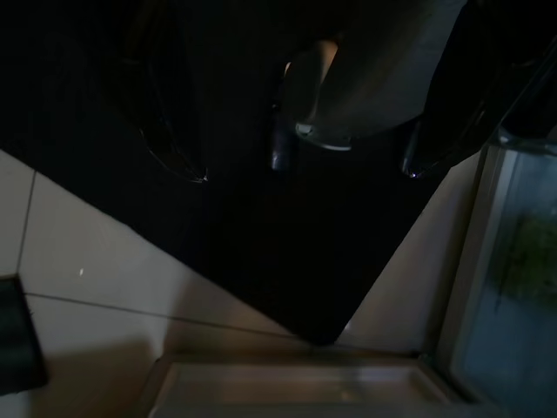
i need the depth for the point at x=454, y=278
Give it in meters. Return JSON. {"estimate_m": 0.715}
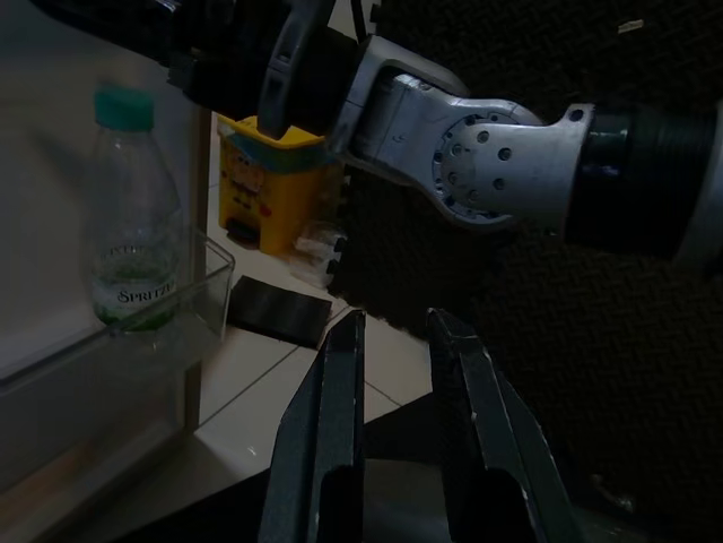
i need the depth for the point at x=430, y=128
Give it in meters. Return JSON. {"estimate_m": 0.210}
